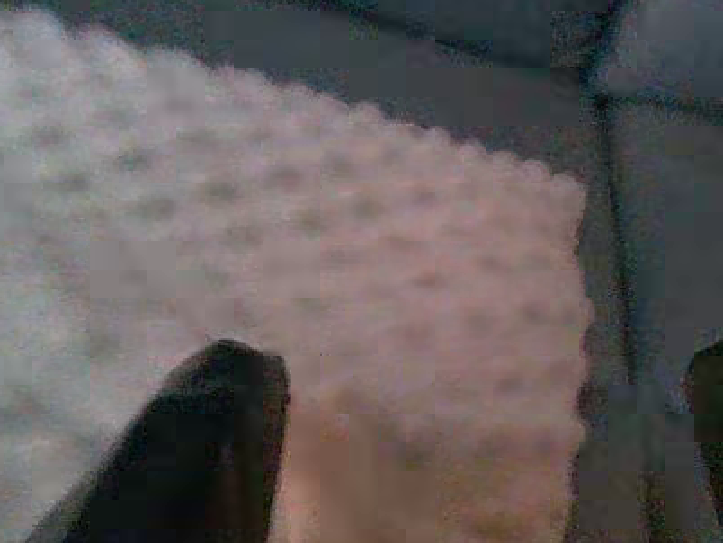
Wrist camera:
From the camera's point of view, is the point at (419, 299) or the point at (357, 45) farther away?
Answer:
the point at (357, 45)
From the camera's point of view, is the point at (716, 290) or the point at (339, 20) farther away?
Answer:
the point at (339, 20)
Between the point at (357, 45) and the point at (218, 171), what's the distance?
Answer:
approx. 9.6 inches
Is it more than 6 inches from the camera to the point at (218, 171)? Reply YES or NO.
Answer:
YES
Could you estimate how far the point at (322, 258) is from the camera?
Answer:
approx. 8.1 inches
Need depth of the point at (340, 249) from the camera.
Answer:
approx. 8.3 inches
